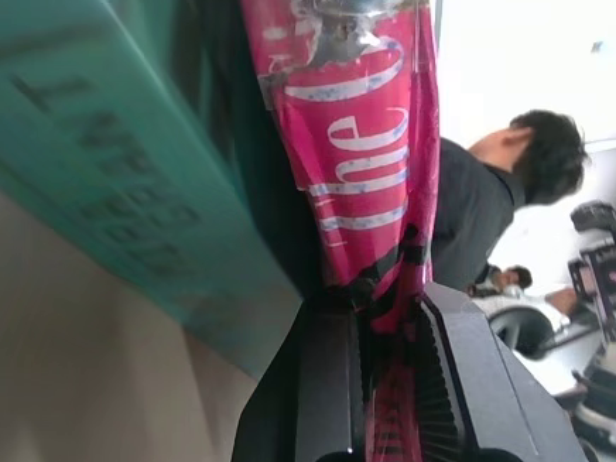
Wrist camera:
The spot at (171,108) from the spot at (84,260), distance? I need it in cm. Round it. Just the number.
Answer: 4
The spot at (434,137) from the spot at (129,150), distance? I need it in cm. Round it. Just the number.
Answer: 4
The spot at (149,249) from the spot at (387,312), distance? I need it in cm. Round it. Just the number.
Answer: 4
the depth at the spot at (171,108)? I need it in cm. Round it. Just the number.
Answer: 7
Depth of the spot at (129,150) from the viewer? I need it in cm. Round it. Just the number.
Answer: 7
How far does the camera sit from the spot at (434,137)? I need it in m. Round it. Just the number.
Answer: 0.08
